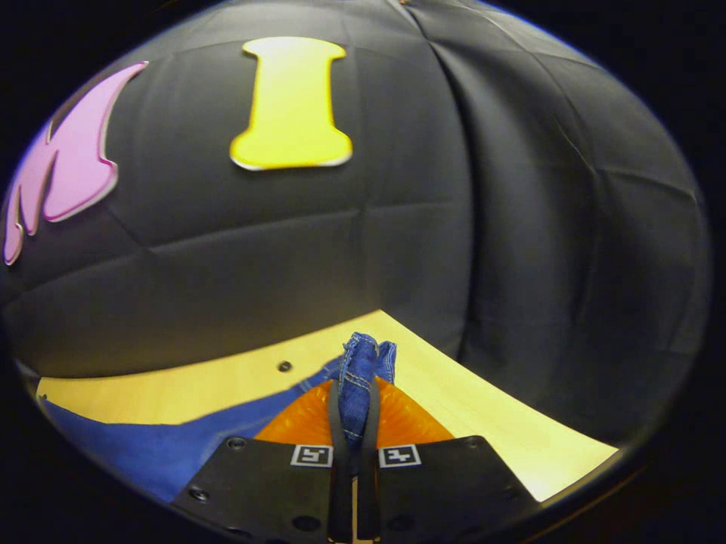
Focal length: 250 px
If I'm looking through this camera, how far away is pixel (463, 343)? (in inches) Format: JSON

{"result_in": 22.3}

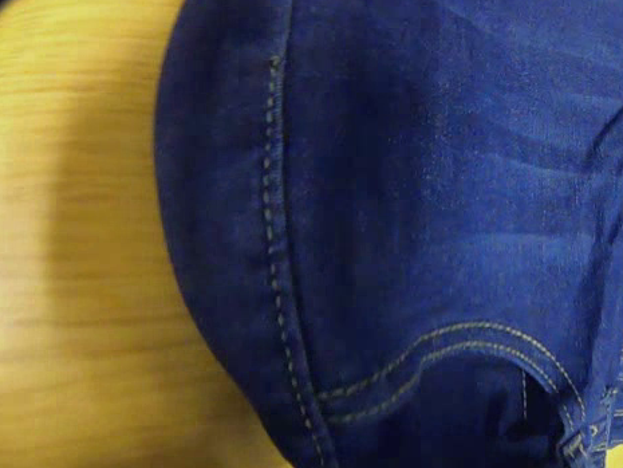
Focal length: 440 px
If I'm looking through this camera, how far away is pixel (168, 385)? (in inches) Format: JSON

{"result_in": 3.2}

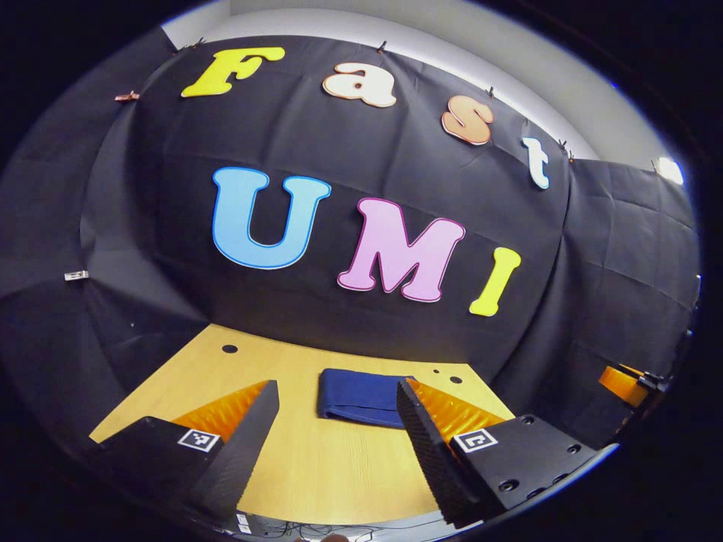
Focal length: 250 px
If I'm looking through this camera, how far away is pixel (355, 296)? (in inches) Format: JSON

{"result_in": 28.1}

